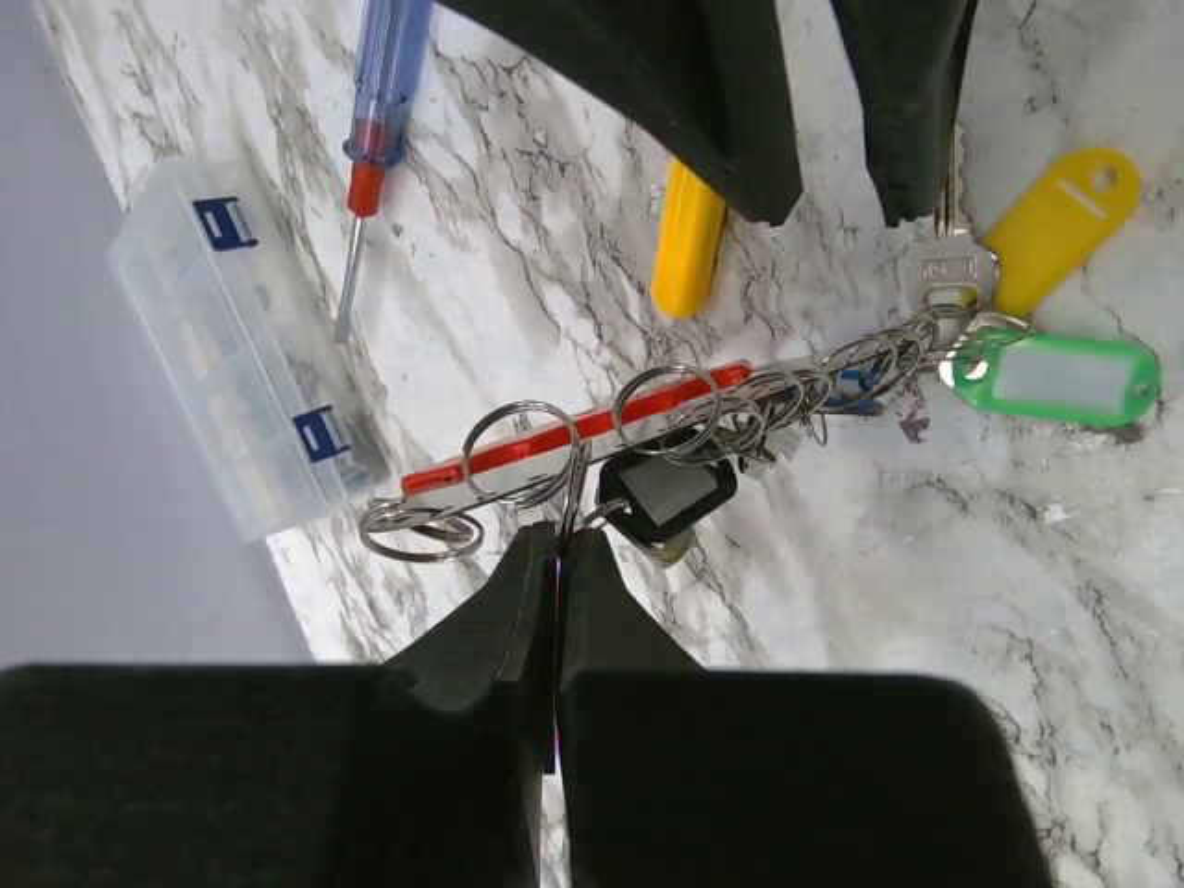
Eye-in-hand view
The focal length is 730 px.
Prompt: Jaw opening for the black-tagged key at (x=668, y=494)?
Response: 1.7 centimeters

